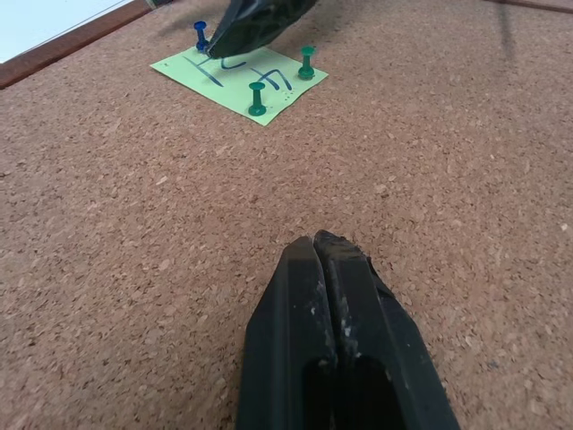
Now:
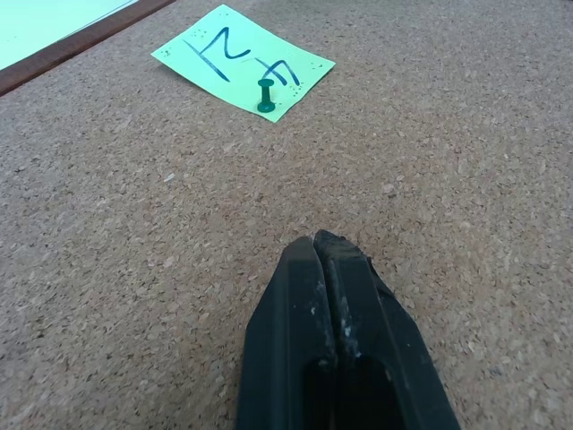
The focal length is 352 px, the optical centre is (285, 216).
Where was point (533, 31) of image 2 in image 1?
[511, 38]
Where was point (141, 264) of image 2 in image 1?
[135, 268]
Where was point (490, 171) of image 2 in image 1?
[477, 171]
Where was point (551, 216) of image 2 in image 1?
[537, 213]
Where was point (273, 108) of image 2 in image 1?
[264, 112]
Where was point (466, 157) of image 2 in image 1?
[455, 157]
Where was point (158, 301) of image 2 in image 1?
[154, 305]
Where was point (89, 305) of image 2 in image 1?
[83, 310]
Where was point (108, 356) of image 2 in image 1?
[105, 363]
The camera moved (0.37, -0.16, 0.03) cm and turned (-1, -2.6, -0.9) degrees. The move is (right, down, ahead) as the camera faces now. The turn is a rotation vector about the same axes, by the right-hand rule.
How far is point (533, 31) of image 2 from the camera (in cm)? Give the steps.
Same point in image 1: (511, 38)
Lens distortion: small
Without the rotation = (511, 38) rotated by (1, 2.6, 0.9) degrees = (539, 28)
Parallax in x = 539 - 533 = 6 px, too small to triangulate
Estimated depth: about 18.1 cm
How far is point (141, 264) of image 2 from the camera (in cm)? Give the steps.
Same point in image 1: (135, 268)
Lens distortion: small
Without the rotation = (135, 268) rotated by (1, 2.6, 0.9) degrees = (153, 259)
Parallax in x = 153 - 141 = 12 px
Pixels from centre = 153 - 285 = -132 px
Depth = (focal length * move right - pixels from centre * move ahead) / parallax = (352 * 0.37 - (-132) * 0.03) / 12 = (130.24 - (-3.96)) / 12 = 134.2 / 12 = 11.2 cm
